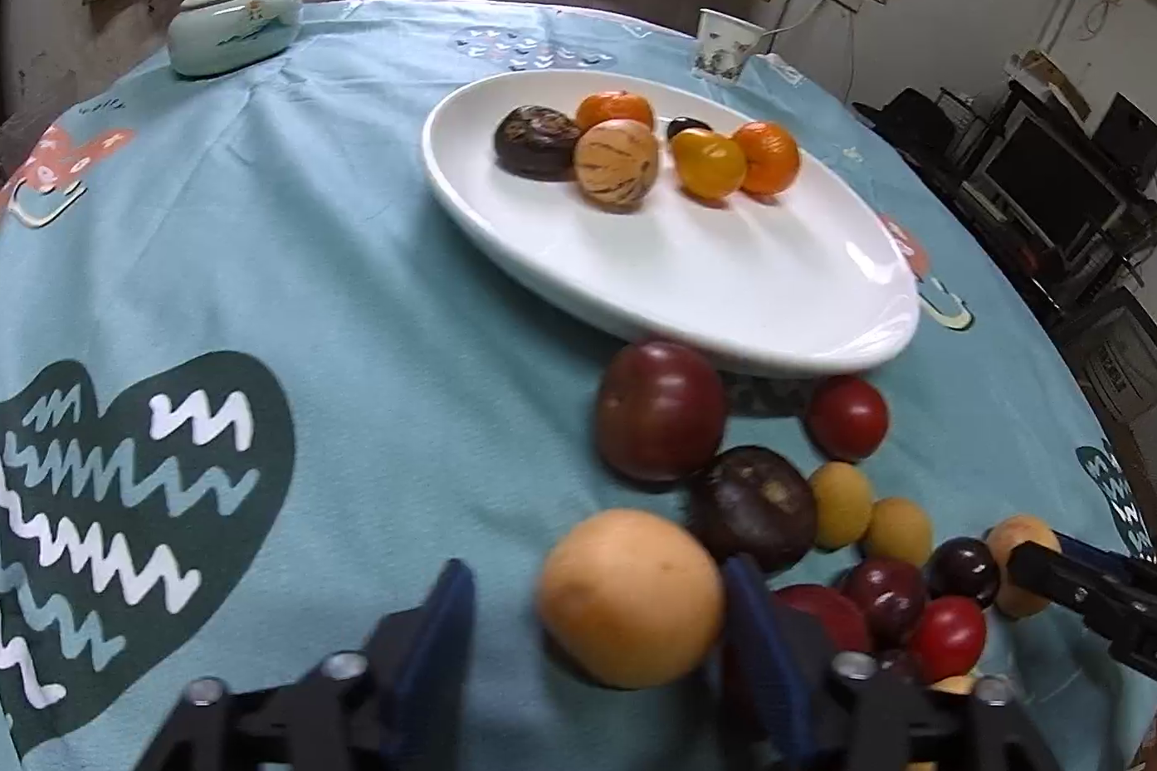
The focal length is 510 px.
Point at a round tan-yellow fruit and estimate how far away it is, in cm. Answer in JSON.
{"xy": [631, 597], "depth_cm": 10.0}
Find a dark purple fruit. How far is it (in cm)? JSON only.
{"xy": [751, 503], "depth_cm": 13.8}
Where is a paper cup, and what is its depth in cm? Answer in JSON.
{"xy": [728, 42], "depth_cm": 40.9}
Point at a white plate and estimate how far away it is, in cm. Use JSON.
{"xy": [797, 285], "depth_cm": 23.4}
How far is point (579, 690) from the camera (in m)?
0.114
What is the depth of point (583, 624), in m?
0.102
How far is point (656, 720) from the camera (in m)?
0.114
